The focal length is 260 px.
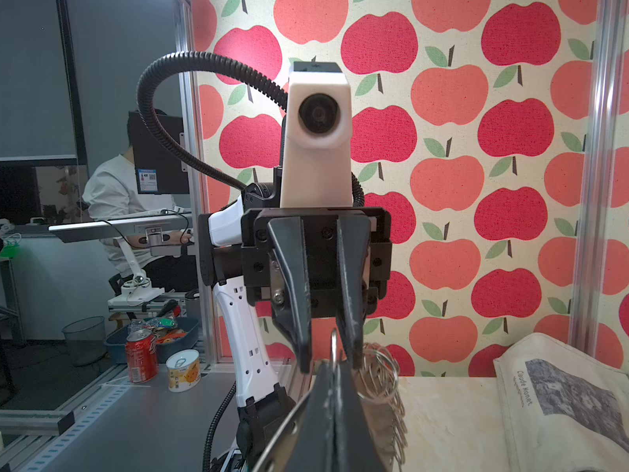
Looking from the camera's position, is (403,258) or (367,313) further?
(403,258)

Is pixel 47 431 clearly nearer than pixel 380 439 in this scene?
No

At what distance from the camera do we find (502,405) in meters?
0.576

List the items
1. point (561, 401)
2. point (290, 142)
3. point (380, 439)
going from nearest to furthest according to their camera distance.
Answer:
point (290, 142) < point (380, 439) < point (561, 401)

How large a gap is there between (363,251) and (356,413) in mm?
80

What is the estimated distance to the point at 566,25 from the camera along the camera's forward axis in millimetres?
569

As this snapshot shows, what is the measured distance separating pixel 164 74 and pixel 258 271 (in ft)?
0.390

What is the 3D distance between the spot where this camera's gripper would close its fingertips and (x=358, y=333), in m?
0.019

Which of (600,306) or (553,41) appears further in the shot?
(600,306)

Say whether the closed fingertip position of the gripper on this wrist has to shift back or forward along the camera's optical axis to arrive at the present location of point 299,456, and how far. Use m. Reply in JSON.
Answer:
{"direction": "back", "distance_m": 0.036}

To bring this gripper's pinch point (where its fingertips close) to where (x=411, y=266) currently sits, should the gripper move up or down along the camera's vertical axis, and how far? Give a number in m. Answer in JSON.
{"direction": "down", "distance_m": 0.031}

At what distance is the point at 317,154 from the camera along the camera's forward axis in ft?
0.524

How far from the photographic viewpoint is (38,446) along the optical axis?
59.5 centimetres

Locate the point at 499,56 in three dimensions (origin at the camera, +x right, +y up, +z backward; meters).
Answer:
(0.454, 0.412, -0.598)

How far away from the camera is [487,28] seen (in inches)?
23.32

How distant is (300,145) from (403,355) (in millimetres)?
760

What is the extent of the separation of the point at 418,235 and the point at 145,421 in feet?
2.492

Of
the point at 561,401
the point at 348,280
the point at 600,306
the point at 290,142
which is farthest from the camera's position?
the point at 600,306

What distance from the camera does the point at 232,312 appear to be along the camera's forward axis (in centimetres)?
47.7

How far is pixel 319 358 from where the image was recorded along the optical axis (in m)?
0.528

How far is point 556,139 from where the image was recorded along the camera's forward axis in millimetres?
613

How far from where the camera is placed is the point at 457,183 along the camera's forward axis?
66.0cm

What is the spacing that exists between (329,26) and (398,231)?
20.43 inches

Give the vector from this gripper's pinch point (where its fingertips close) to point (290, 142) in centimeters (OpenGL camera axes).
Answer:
(-1.9, 9.7, -5.4)

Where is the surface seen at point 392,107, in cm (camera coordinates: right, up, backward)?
(20.0, 30.7, -65.0)

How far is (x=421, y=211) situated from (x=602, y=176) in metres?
0.434

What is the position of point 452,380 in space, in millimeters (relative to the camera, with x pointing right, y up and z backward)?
(356, -345, -669)
